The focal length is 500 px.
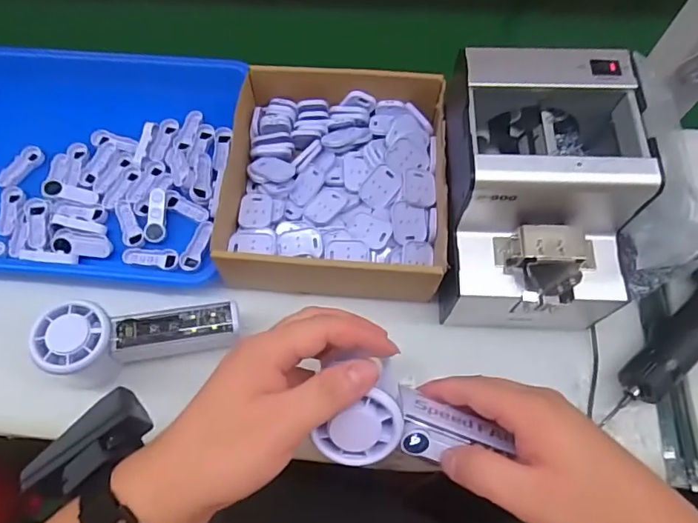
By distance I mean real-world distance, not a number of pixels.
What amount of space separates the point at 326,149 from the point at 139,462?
319mm

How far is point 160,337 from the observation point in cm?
39.1

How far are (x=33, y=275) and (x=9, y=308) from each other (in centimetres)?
17.7

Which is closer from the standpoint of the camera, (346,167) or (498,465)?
(498,465)

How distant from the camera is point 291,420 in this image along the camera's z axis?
0.263 m

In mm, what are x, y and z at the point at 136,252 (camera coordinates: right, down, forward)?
(-195, -8, 451)

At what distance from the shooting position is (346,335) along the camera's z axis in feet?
0.956

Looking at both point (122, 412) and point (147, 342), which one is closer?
point (122, 412)

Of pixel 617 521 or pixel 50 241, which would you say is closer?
pixel 617 521

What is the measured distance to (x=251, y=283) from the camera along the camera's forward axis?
0.431 m

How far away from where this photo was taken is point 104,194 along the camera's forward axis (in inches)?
18.72

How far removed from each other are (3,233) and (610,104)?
0.534 m

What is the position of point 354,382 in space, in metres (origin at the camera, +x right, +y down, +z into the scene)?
(0.003, 0.067, 0.275)

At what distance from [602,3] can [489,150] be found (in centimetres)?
63.3

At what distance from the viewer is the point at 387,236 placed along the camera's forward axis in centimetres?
44.0

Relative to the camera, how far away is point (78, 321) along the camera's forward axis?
1.232 feet

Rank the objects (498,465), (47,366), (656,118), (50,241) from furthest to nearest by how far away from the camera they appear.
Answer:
(50,241)
(656,118)
(47,366)
(498,465)

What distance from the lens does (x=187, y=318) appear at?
0.400 meters

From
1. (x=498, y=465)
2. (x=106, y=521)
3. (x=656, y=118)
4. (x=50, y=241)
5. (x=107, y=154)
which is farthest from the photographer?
(x=107, y=154)

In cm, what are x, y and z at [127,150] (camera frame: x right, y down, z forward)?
(-22.4, -11.2, 49.9)

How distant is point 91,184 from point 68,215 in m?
0.040

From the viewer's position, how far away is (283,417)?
261 millimetres

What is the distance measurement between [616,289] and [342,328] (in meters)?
0.222
